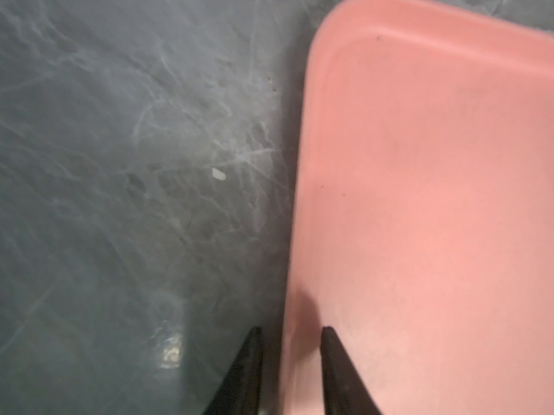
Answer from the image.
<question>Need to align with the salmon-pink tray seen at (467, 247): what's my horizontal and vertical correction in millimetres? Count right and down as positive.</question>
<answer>(+79, -23)</answer>
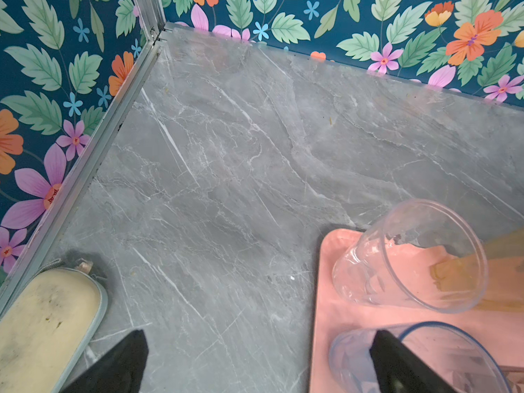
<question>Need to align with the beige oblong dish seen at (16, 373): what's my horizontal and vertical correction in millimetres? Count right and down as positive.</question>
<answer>(-217, +123)</answer>
